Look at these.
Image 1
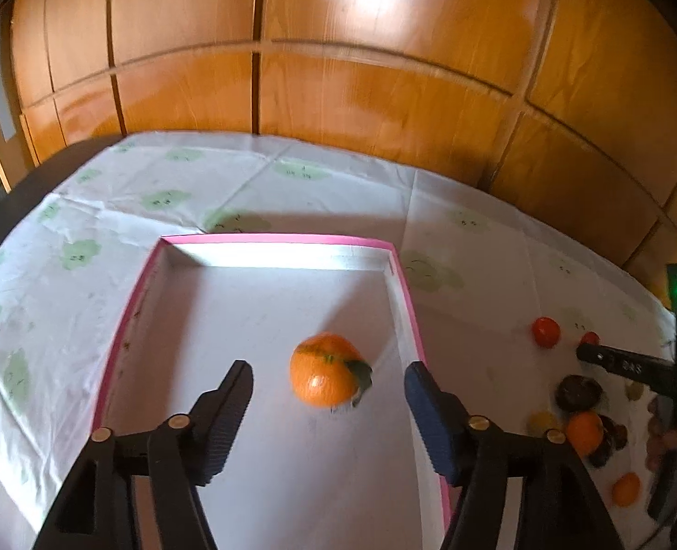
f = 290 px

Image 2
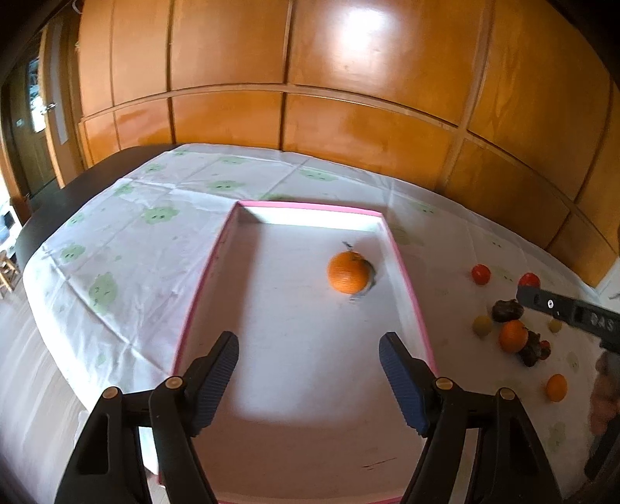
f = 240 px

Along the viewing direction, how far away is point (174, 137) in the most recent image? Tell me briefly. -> 561 millimeters, roughly.
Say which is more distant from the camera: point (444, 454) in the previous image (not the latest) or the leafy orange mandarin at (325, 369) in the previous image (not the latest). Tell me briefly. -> The leafy orange mandarin at (325, 369) in the previous image (not the latest) sits farther back.
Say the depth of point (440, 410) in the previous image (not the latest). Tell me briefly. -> Close to 77 millimeters.
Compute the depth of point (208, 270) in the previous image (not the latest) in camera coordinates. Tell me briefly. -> Somewhere near 210 millimeters.
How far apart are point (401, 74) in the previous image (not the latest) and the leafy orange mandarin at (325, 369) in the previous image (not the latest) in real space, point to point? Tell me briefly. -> Looks like 372 millimeters.
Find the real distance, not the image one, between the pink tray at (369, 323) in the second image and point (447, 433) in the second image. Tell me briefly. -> Roughly 162 millimeters in a straight line.
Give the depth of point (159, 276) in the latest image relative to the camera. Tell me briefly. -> About 223 millimeters from the camera.
